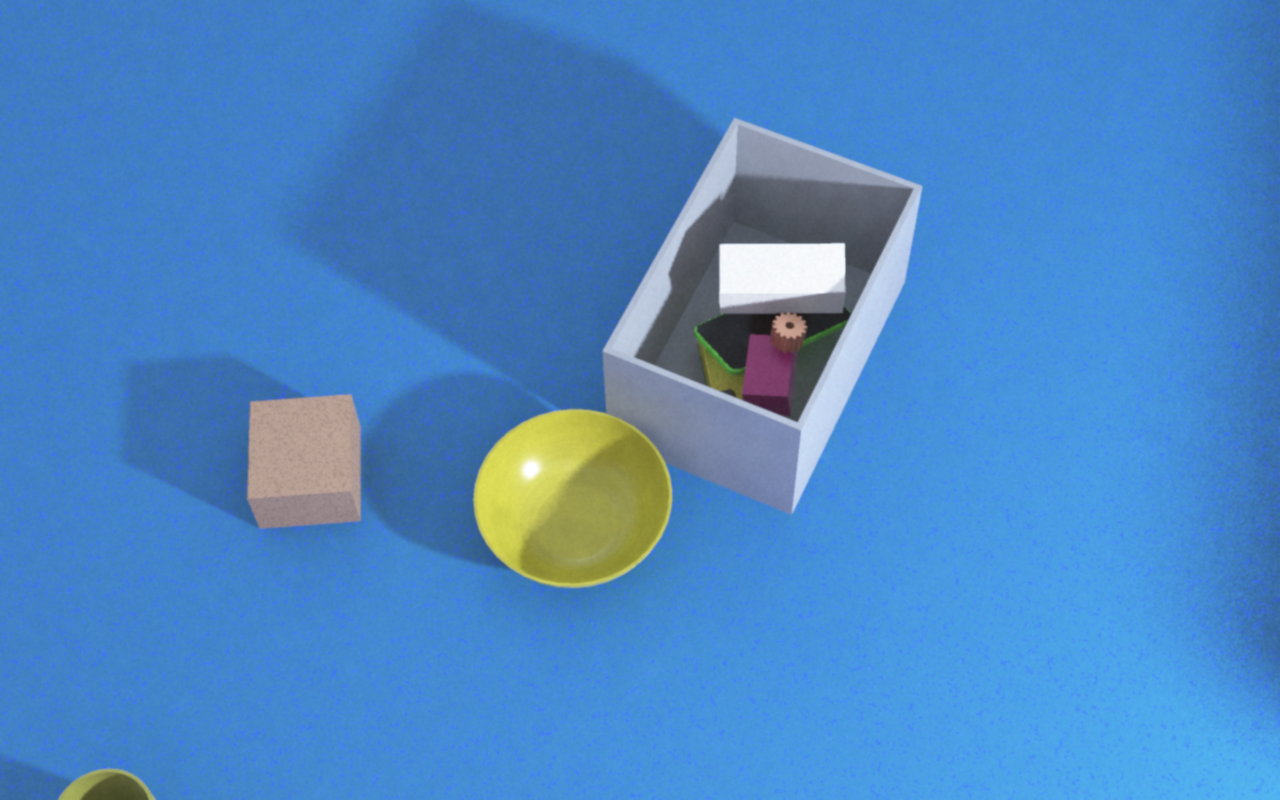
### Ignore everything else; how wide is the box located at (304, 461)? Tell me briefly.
The true width of the box located at (304, 461) is 0.1 m.

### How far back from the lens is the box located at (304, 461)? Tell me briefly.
From the viewpoint of this photo, the box located at (304, 461) is 1.9 m away.

